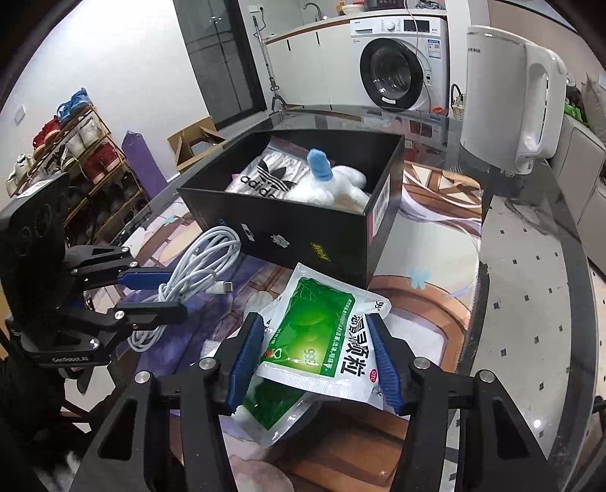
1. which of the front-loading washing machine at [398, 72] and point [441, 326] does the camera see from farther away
front-loading washing machine at [398, 72]
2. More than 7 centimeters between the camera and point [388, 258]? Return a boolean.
True
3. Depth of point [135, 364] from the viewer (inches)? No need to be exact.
6
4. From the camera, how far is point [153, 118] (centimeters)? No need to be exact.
101
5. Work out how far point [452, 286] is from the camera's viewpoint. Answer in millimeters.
157
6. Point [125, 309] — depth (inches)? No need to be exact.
5
